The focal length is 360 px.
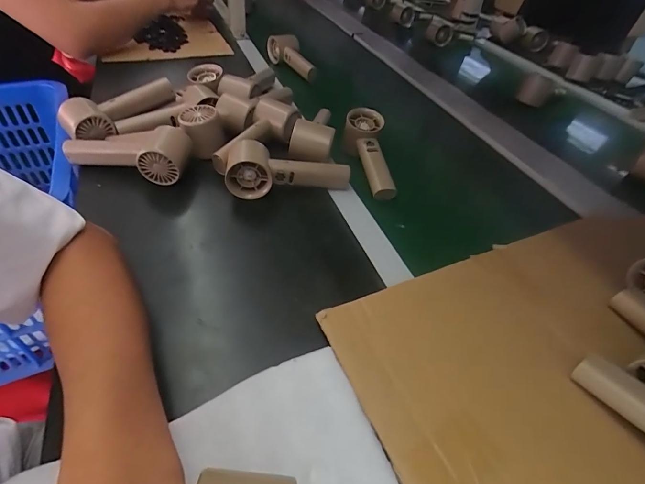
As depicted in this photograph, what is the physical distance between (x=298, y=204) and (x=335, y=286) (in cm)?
14.1

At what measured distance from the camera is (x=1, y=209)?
0.228 metres

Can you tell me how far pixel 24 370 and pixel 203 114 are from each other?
48.6 cm

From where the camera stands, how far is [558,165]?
2.145 ft

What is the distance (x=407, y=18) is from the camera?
4.134 feet

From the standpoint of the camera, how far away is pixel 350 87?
2.988ft

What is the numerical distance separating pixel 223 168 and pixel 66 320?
0.287 m

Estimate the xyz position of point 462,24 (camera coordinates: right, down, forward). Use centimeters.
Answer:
(45.8, -71.2, 117.7)

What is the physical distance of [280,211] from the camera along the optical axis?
459mm

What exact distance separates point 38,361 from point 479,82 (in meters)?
1.562

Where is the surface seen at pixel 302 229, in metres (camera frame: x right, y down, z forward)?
(-0.024, -0.015, 0.435)

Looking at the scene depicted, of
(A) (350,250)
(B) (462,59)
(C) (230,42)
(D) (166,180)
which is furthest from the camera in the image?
(B) (462,59)

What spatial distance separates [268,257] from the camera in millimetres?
403

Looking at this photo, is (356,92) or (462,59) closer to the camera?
(356,92)

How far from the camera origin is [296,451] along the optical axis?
0.259 metres

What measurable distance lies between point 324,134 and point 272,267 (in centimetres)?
21.3

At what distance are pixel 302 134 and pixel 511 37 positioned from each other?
1025 mm

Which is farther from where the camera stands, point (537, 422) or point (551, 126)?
point (551, 126)

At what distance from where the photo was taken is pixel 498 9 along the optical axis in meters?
1.843

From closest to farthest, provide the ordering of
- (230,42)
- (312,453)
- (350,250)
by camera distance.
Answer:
(312,453) < (350,250) < (230,42)

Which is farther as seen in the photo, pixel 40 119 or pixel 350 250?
pixel 40 119

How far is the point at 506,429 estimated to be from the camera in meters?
0.276

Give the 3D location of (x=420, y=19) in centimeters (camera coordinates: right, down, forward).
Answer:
(33.4, -76.1, 123.0)
